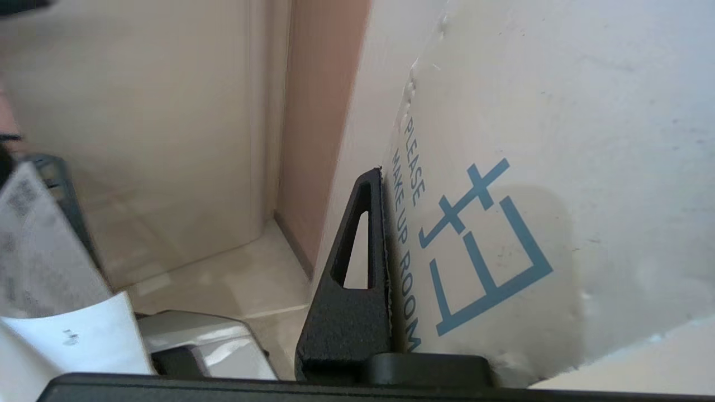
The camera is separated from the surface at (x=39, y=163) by 534 mm.
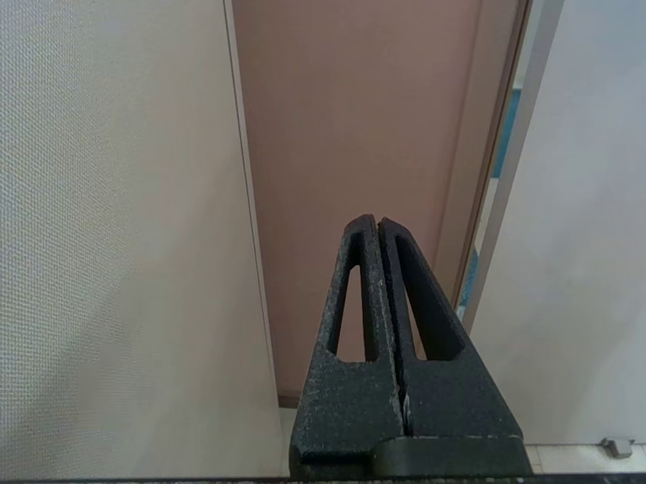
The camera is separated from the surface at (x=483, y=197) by 546 mm.
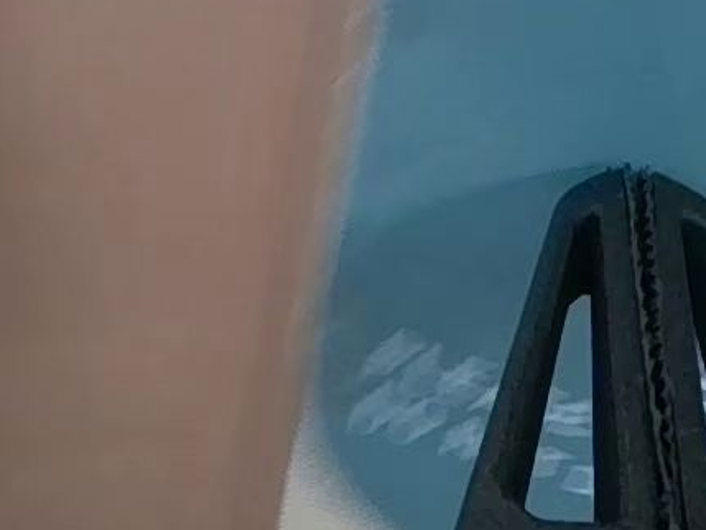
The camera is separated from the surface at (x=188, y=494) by 443 mm.
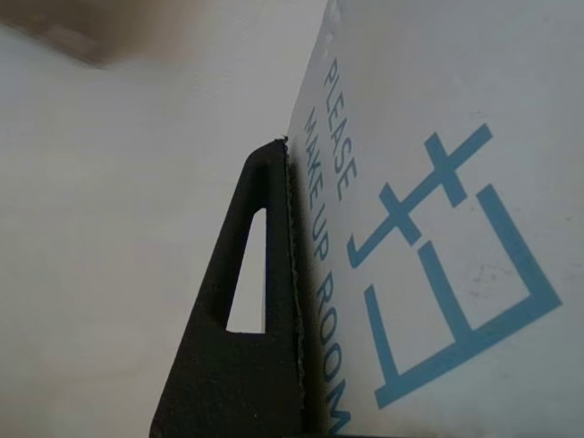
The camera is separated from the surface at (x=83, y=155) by 229 mm.
